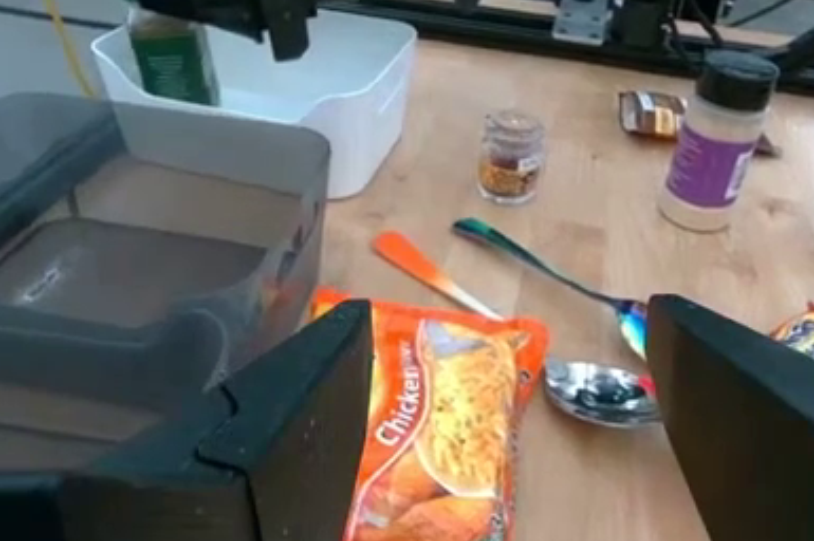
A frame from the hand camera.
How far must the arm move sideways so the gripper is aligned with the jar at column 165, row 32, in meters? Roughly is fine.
Something like 0.19 meters to the left.

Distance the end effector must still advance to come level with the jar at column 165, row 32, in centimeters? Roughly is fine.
Approximately 35 centimeters.

